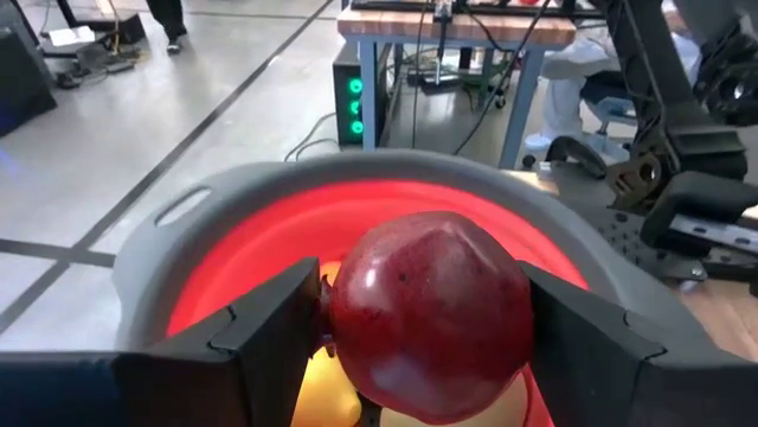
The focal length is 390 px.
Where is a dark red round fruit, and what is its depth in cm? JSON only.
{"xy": [432, 313], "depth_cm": 7.1}
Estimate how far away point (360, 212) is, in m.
0.216
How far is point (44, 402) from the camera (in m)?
0.035
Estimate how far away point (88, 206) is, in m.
1.813
